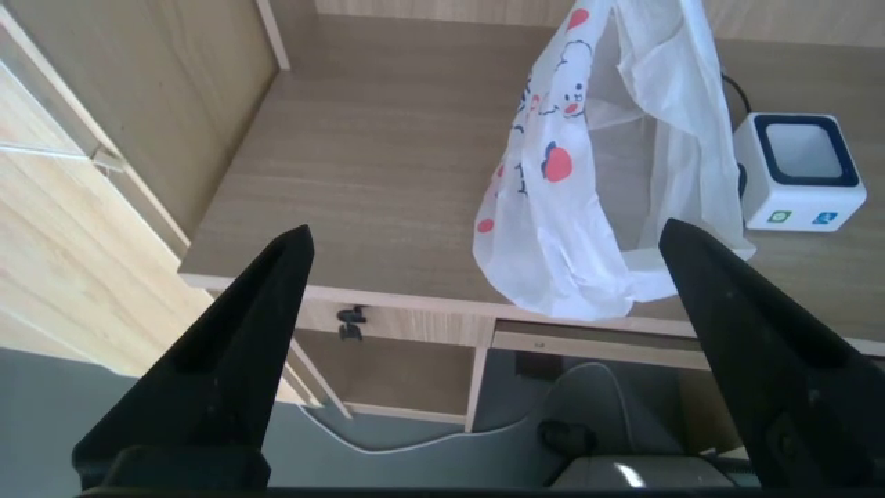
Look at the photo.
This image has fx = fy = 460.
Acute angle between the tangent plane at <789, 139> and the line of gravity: 81 degrees
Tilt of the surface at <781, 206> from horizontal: 80 degrees
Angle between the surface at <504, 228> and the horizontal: 49 degrees
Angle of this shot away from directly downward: 35 degrees
